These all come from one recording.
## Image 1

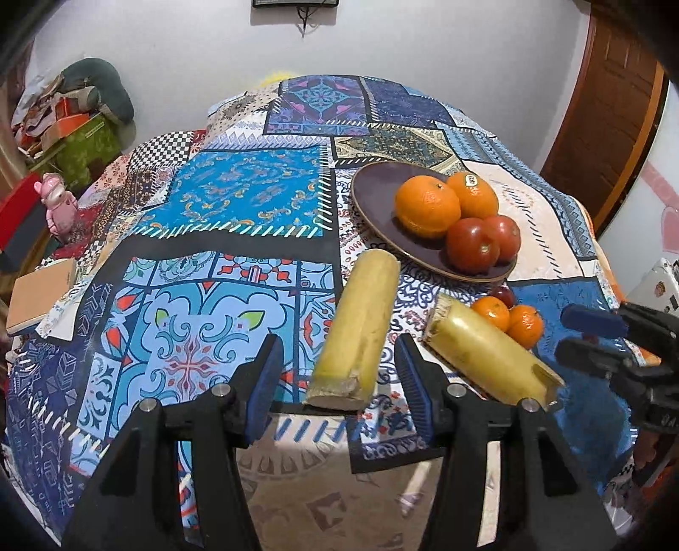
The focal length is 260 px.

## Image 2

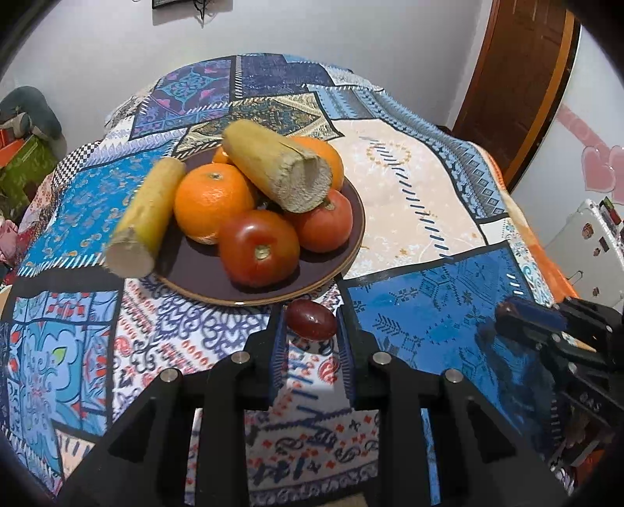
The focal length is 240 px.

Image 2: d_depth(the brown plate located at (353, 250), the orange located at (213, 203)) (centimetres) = 2.9
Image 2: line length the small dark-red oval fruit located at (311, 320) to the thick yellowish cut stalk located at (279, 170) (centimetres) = 7.9
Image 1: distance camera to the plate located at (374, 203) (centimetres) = 25.0
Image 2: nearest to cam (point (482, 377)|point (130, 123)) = point (482, 377)
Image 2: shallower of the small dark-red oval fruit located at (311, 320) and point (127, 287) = small dark-red oval fruit located at (311, 320)
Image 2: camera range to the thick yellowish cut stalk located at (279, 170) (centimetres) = 12.1
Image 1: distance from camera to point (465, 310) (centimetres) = 15.2
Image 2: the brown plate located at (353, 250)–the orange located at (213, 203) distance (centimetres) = 10.3
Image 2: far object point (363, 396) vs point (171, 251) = point (171, 251)
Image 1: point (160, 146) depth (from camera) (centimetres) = 61.2
